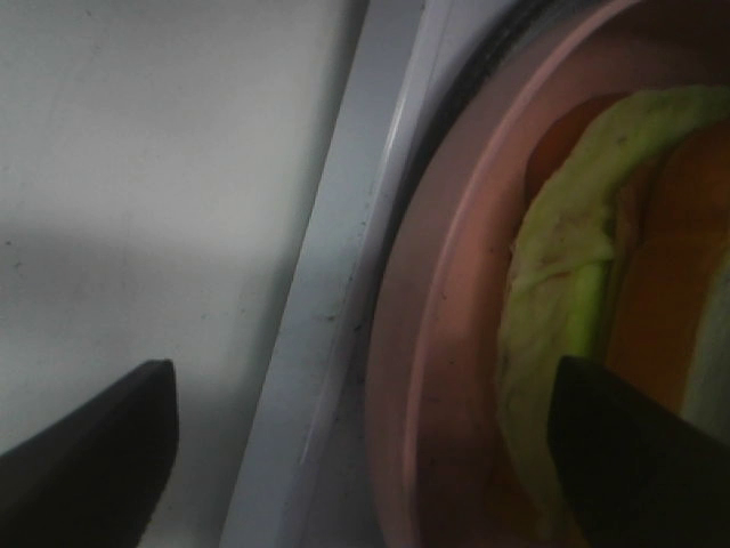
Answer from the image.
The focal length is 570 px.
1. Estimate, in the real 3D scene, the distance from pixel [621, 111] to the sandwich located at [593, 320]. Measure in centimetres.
About 6.1 cm apart.
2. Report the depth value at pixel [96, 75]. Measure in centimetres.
Estimated at 15.2 cm.
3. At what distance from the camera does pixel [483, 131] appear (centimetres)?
Roughly 11.9 cm from the viewpoint.
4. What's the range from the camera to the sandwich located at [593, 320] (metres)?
Roughly 0.162 m from the viewpoint.
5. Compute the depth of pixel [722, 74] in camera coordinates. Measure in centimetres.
Looks like 17.9 cm.
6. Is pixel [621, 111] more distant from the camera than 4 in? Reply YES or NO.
YES.
